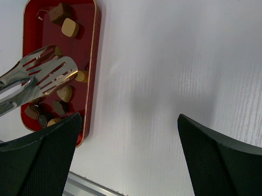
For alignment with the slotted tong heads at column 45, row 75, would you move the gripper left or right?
left
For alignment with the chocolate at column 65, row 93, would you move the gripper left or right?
left
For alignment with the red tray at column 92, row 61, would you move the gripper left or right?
left
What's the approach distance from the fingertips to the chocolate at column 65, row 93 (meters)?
0.092 meters
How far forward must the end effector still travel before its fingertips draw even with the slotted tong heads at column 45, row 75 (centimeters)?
6.7 centimeters
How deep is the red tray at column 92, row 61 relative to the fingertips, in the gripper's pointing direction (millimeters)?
109 millimeters
